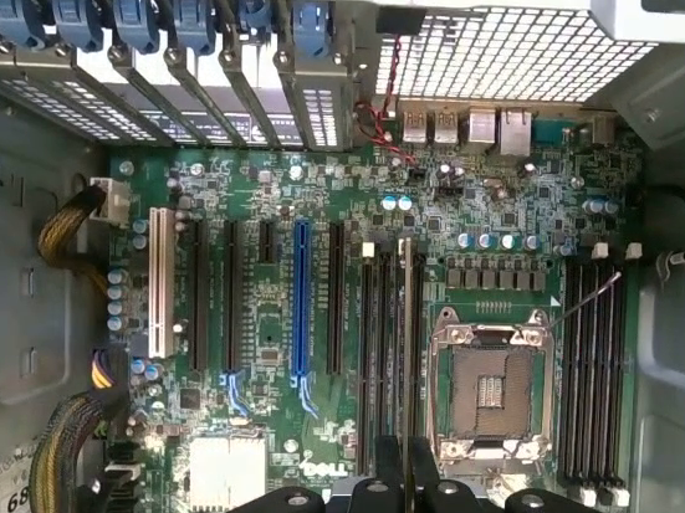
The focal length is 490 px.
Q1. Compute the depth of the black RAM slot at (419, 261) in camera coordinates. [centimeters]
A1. 28.4

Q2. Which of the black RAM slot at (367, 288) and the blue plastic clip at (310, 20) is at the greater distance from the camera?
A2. black RAM slot

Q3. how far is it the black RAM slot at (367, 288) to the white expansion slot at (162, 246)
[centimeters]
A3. 12.0

